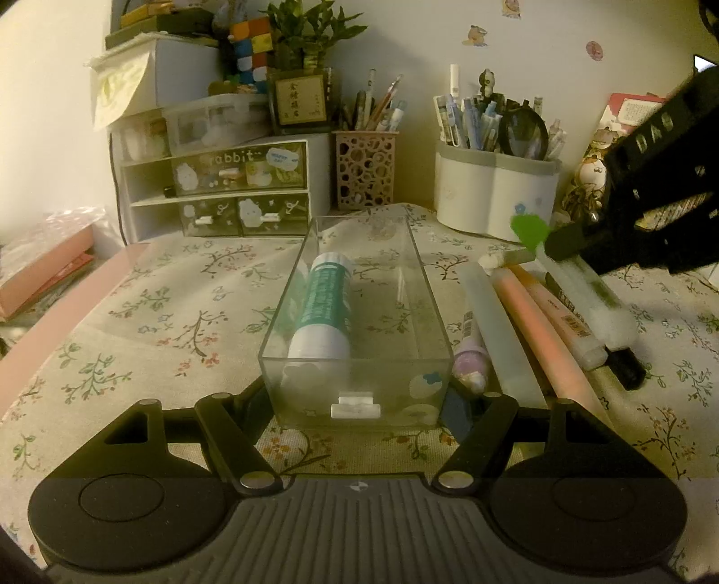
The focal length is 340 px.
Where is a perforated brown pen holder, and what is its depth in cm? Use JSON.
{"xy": [365, 155], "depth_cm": 35.9}
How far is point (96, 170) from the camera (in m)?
0.409
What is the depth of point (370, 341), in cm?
19.0
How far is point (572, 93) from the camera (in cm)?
32.9
